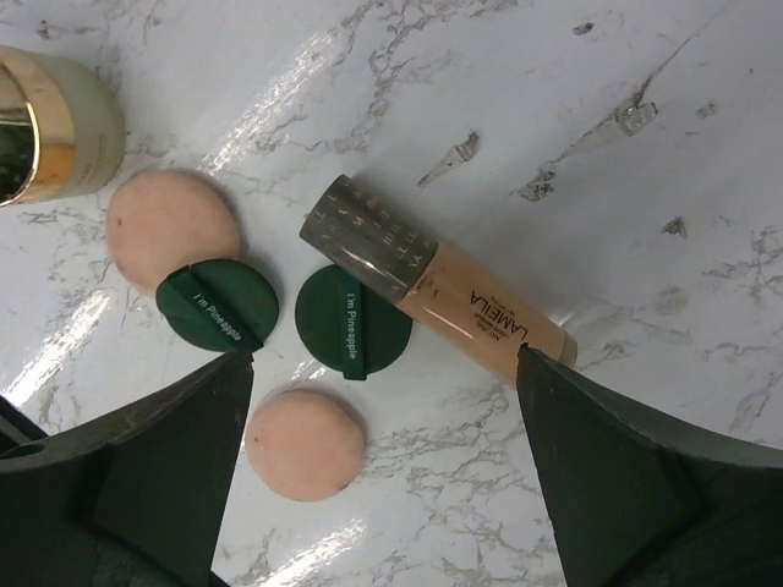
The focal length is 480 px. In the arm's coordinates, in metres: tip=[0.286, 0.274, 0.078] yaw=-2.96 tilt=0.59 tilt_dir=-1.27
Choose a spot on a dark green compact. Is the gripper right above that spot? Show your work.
Dark green compact: pixel (349, 327)
Where the gripper would land: (395, 304)
Gap right in the picture ~ -0.019 m
Gap up in the picture ~ -0.009 m
Picture right, in the arm's axes = (cos(yaw), sin(yaw)) = (cos(-2.96), sin(-2.96)) = (-0.984, -0.181)
Picture up, in the arm's axes = (-sin(yaw), cos(yaw)) = (0.181, -0.984)
Move = gap right * picture right + gap up * picture up = -0.019 * (-0.984, -0.181) + (-0.009) * (0.181, -0.984) = (0.017, 0.012) m
Target = tip + move = (0.286, 0.274) + (0.017, 0.012) = (0.303, 0.286) m
Length of the move = sqrt(0.017**2 + 0.012**2) = 0.021 m
Lined up (within 0.02 m)? 0.021 >= 0.02, so no
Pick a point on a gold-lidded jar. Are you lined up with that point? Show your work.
Gold-lidded jar: pixel (61, 119)
Where the gripper would land: (395, 304)
Gap right in the picture ~ -0.115 m
Gap up in the picture ~ 0.076 m
Picture right, in the arm's axes = (cos(yaw), sin(yaw)) = (cos(-2.96), sin(-2.96)) = (-0.984, -0.181)
Picture up, in the arm's axes = (-sin(yaw), cos(yaw)) = (0.181, -0.984)
Move = gap right * picture right + gap up * picture up = -0.115 * (-0.984, -0.181) + 0.076 * (0.181, -0.984) = (0.127, -0.054) m
Target = tip + move = (0.286, 0.274) + (0.127, -0.054) = (0.413, 0.220) m
Length of the move = sqrt(0.127**2 + (-0.054)**2) = 0.138 m
Lined up (within 0.02 m)? 0.138 >= 0.02, so no
